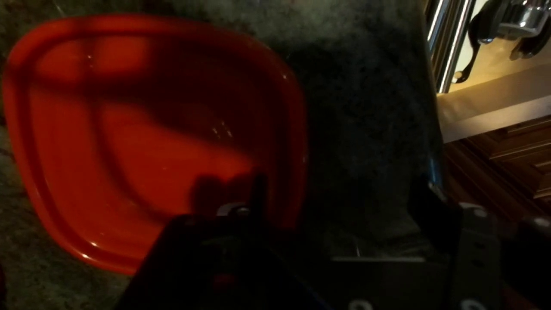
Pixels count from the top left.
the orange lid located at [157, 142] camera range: 17.5 centimetres
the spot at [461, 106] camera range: 28.2 centimetres
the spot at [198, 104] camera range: 16.4 centimetres
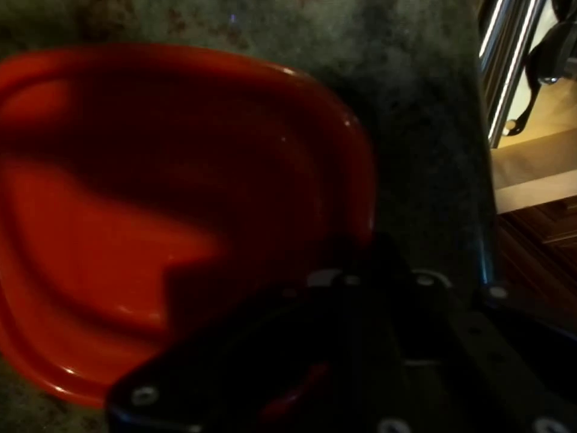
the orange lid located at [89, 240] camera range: 17.5 centimetres
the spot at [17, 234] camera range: 17.3 centimetres
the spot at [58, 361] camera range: 18.9 centimetres
